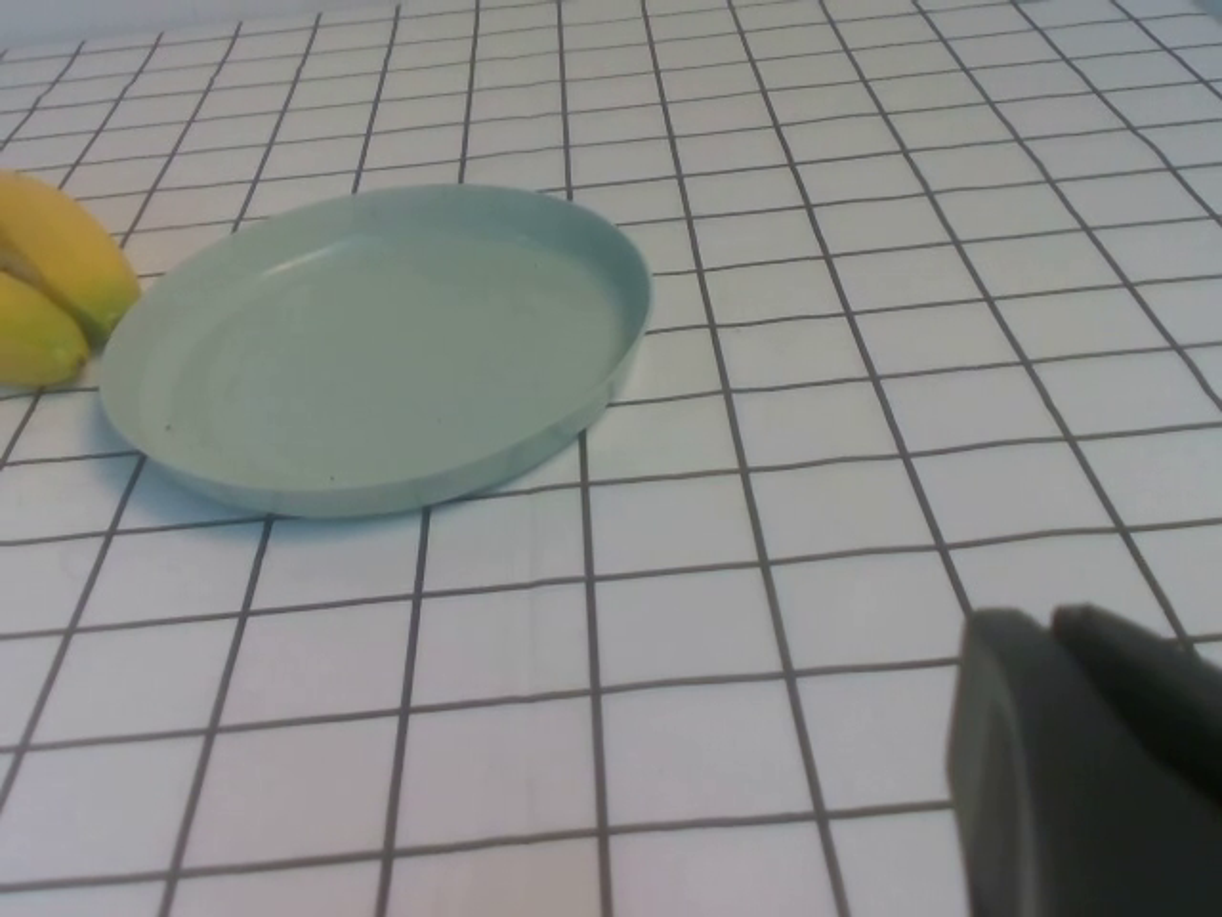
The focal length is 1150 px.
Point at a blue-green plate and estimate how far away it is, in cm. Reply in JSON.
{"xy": [382, 342], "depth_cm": 44.3}
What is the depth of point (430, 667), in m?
0.319
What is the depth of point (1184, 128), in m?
0.535
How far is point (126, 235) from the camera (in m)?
0.550
